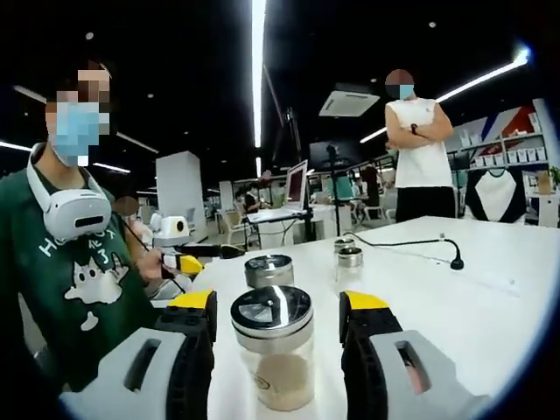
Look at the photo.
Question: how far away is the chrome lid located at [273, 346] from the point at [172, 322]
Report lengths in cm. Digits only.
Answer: 5.6

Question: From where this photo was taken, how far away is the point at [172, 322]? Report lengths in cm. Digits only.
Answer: 6.0

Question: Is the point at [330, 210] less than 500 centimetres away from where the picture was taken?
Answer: Yes.

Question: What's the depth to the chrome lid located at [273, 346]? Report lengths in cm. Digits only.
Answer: 8.3

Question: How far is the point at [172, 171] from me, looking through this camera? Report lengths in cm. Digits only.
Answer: 373.0

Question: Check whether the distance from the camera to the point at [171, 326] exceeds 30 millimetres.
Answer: Yes.

